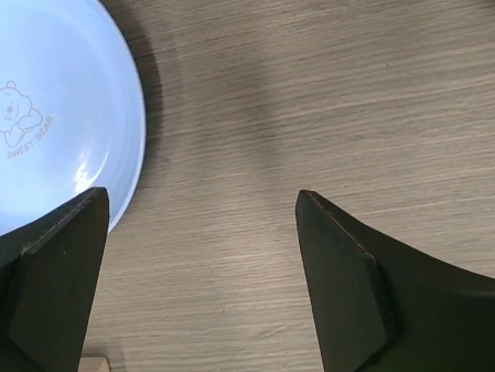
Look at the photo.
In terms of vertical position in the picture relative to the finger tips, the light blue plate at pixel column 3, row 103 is further up.
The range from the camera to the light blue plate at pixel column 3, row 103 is 282 mm.
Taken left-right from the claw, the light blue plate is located 132 mm left.
